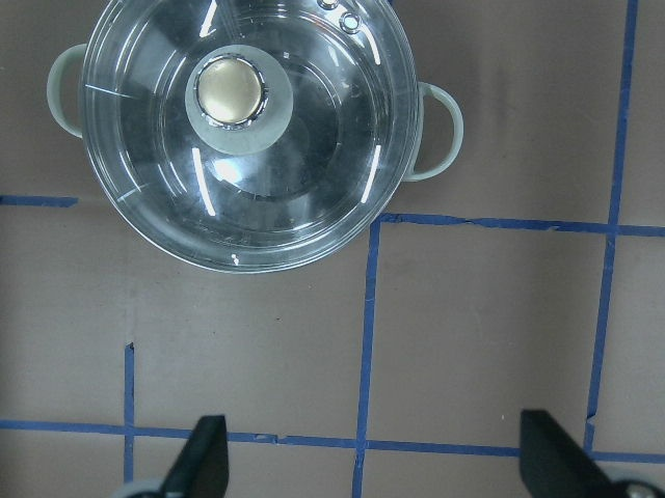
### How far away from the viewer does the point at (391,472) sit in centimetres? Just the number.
50.8

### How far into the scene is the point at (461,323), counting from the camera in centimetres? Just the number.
49.2

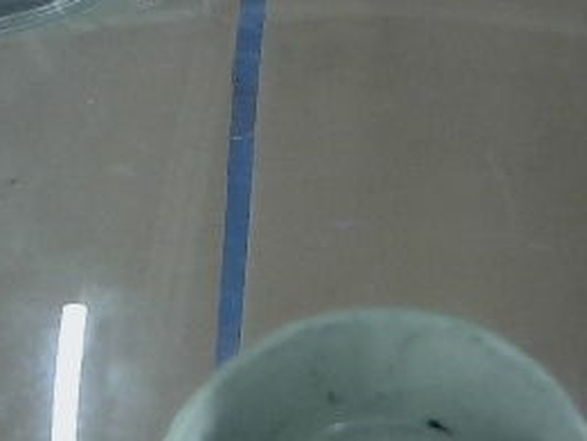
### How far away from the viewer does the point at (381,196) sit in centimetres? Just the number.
43.6

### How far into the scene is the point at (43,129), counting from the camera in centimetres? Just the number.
38.4

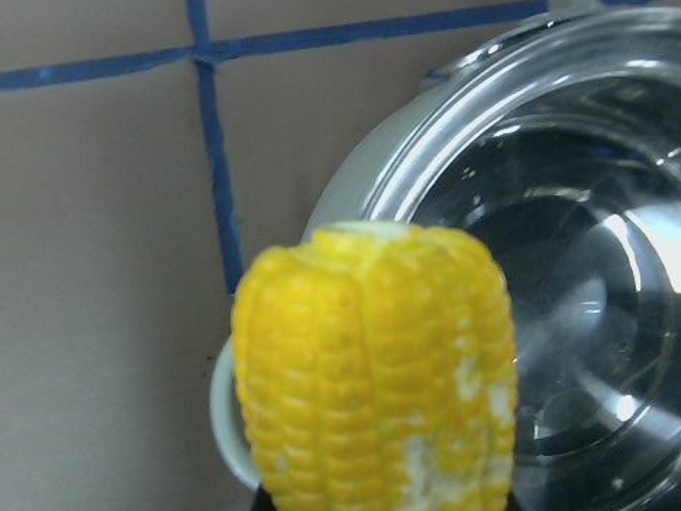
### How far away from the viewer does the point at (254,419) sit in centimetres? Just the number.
12.6

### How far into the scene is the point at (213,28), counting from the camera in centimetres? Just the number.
34.4

